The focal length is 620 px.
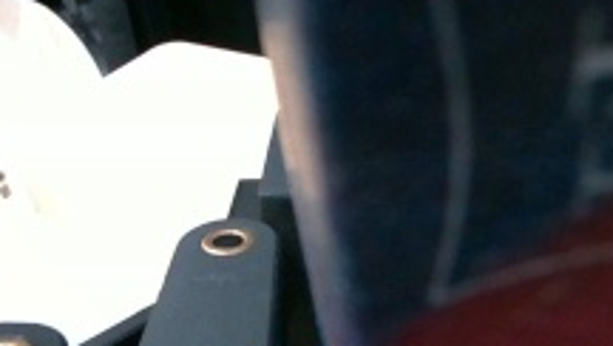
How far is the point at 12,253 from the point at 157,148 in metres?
0.14

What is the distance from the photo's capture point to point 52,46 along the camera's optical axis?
0.31 metres

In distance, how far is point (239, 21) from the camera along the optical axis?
1.40 metres

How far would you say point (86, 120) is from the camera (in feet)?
1.08

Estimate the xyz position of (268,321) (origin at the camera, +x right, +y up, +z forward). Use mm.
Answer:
(-4, -16, 67)

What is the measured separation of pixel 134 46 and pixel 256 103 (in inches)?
41.00

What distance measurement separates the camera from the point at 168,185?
46.2 cm

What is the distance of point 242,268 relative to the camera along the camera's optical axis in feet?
0.25

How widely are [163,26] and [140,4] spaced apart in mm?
87

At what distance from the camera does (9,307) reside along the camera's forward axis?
0.38 meters

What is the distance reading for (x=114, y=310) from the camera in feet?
1.20

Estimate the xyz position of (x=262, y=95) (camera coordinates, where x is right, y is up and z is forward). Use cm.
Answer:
(-3.9, 7.1, 56.0)

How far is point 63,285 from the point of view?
0.39m

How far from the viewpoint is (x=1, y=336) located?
6.7 centimetres

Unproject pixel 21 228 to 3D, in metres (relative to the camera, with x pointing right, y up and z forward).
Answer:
(-0.195, -0.038, 0.437)
